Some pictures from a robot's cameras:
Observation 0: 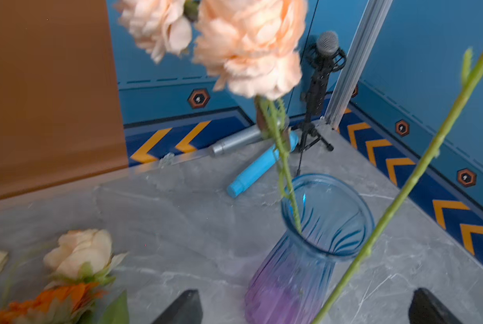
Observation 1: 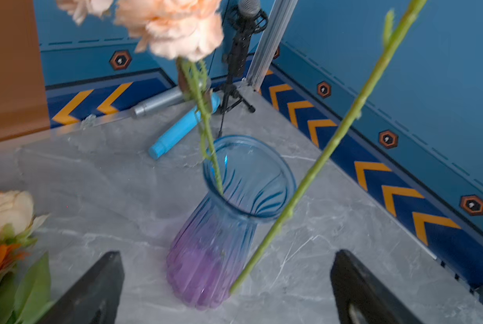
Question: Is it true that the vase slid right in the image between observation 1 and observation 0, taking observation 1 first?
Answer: yes

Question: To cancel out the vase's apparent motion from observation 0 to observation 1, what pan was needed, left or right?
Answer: left

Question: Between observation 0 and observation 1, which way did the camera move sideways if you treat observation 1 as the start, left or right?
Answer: left

